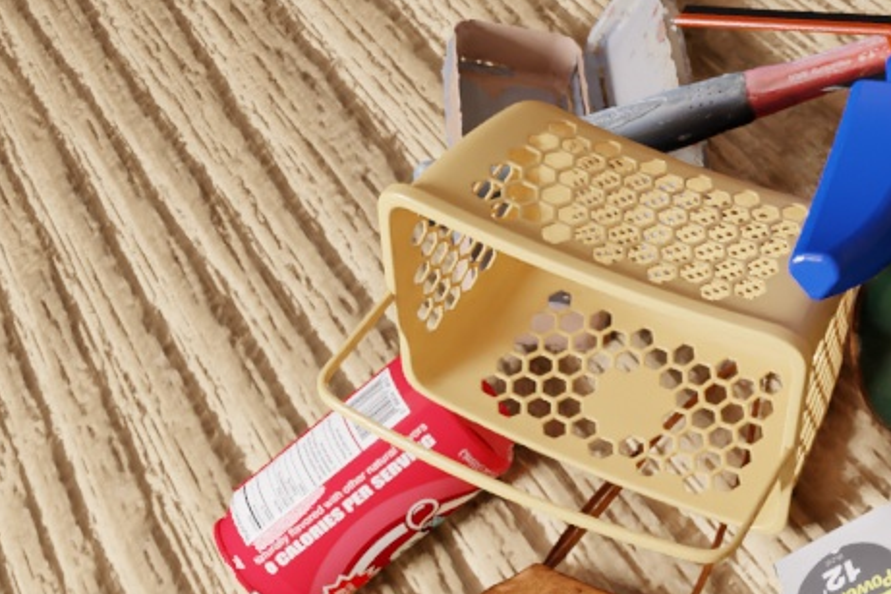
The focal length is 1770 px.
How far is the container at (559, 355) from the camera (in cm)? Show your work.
Endpoints: (376, 213), (836, 386)
True size ≈ 20.0 cm
Size in pixels = sqrt((836 - 376)^2 + (386 - 213)^2) = 491 px
Distance = focal length * true size / size in pixels = 1770 * 20.0 / 491 = 72.1 cm
